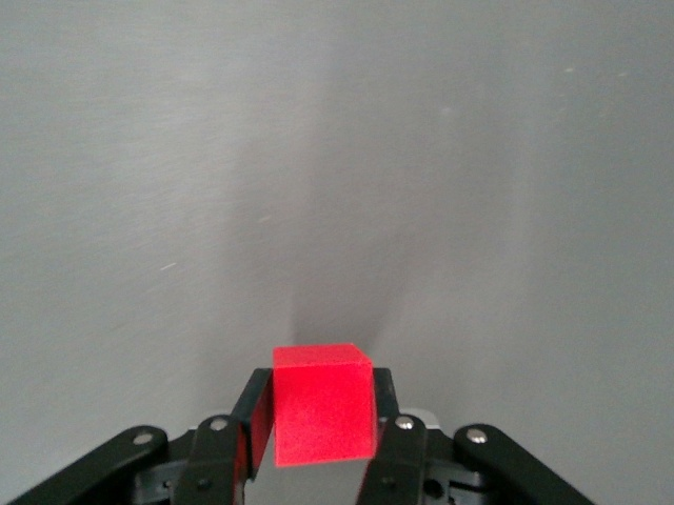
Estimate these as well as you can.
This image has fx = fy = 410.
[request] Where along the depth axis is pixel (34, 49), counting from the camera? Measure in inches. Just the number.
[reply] 7.1
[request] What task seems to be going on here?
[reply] Gripping a small block
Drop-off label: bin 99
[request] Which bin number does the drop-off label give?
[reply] Bin 99
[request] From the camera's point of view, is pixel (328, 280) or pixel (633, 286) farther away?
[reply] pixel (633, 286)
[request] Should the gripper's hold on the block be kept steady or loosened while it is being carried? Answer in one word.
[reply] Steady
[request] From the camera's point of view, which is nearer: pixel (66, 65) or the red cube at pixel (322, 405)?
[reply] red cube at pixel (322, 405)
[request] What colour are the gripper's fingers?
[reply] The gripper's fingers are mostly black.
